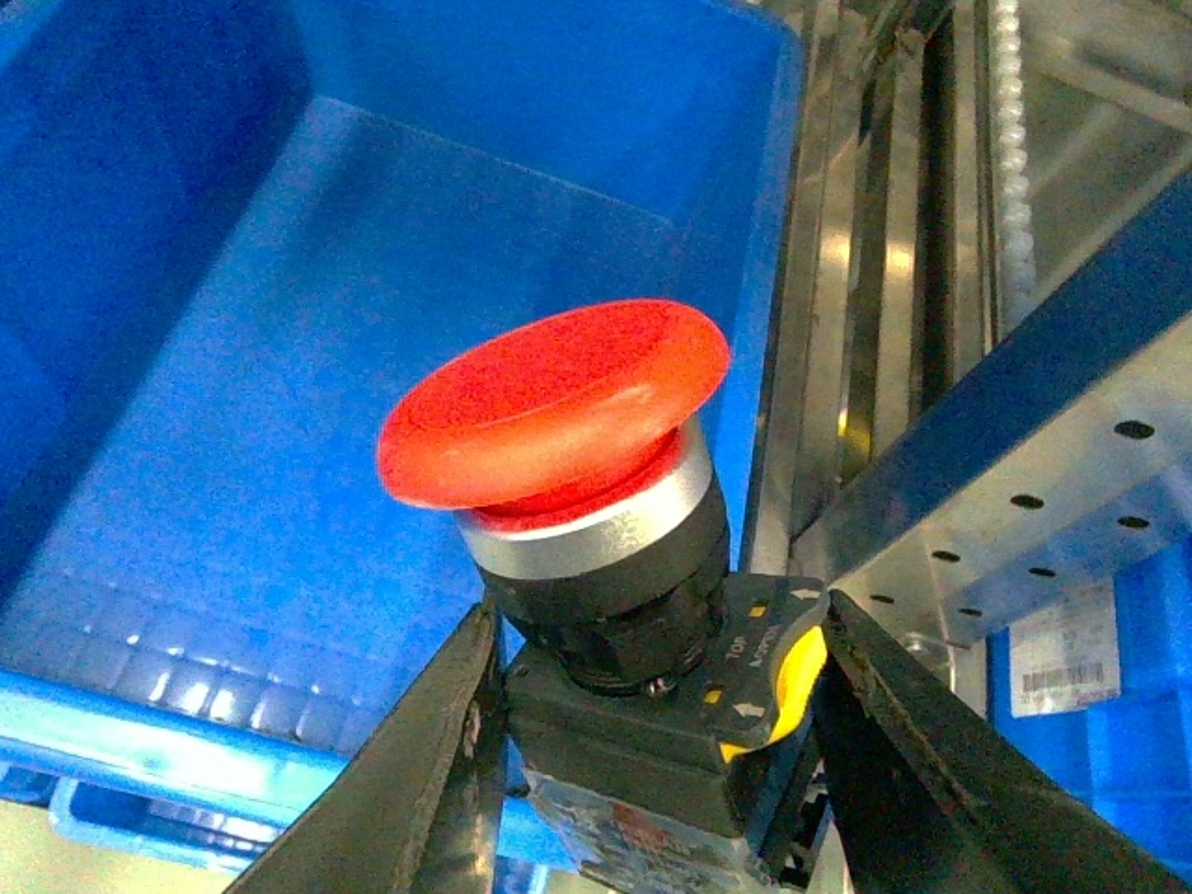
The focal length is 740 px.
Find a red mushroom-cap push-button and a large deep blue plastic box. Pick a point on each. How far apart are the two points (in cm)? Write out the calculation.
Red mushroom-cap push-button: at (550, 399), depth ≈ 6.8 cm
Large deep blue plastic box: at (282, 373), depth ≈ 43.2 cm
Difference across the image ≈ 18.5 cm
Depth difference = 43.2 - 6.8 = 36.4 cm
Total distance = √(difference across the image² + depth difference²) = √(18.5² + 36.4²) = 40.8 cm
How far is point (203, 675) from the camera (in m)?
0.349
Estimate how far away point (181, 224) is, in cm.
44.2
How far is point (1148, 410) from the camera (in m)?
0.229
